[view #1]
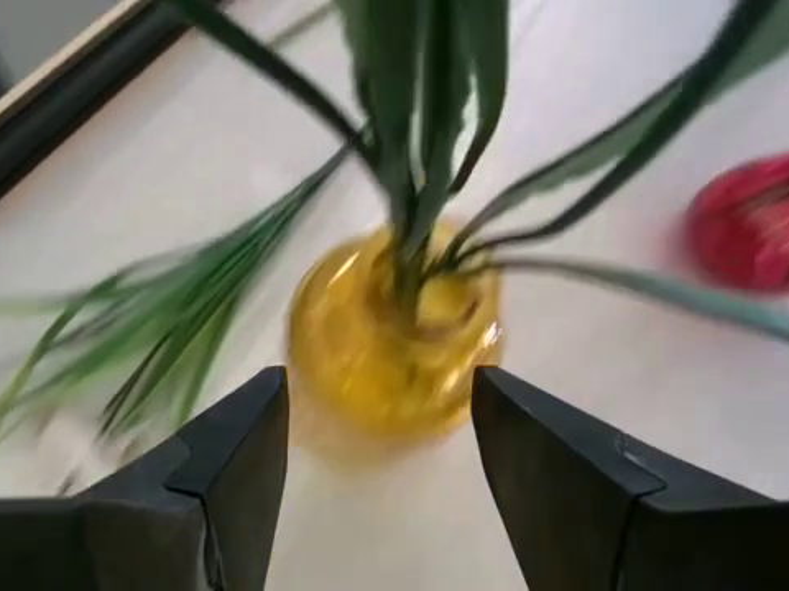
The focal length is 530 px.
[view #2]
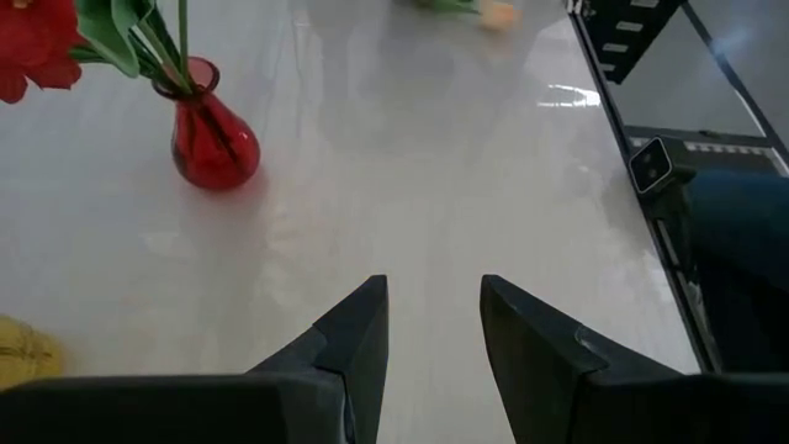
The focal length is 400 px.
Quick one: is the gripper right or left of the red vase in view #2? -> right
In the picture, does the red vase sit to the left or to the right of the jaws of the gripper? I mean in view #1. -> right
